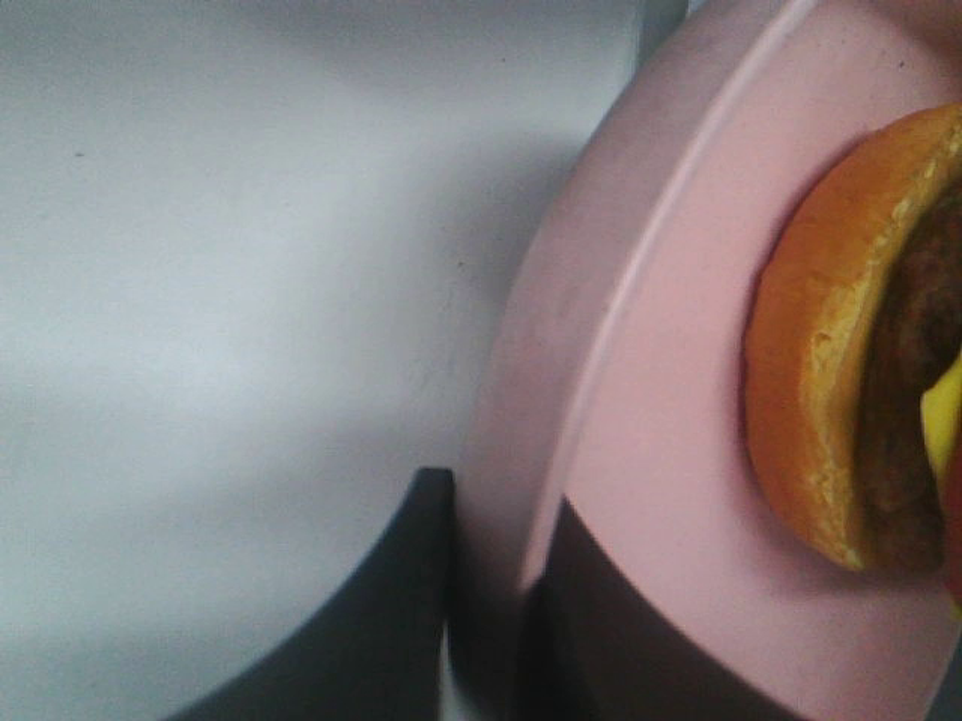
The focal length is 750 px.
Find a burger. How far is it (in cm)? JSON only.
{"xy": [842, 377], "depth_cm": 13.0}
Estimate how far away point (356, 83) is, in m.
0.20
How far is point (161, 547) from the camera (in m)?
0.18
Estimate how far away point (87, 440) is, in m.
0.17
